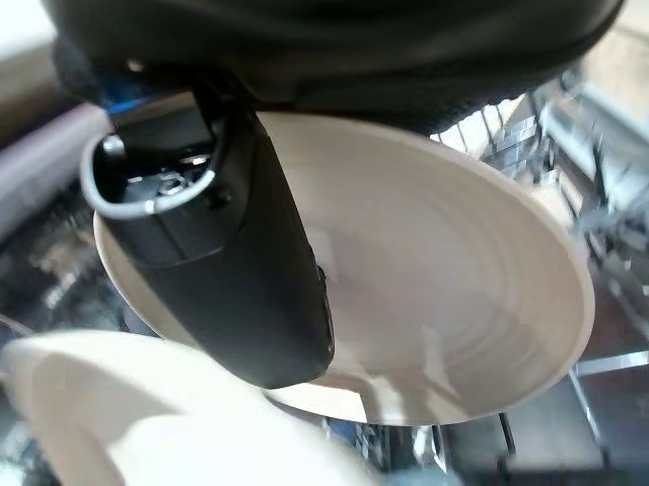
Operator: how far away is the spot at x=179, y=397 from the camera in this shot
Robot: 12.9 cm
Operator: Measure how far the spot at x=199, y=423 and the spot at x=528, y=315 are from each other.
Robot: 14.5 cm
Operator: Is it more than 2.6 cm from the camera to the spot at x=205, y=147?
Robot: Yes
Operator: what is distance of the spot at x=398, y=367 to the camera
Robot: 19.2 cm
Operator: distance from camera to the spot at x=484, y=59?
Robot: 4.6 cm
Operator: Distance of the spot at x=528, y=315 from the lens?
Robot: 11.8 cm
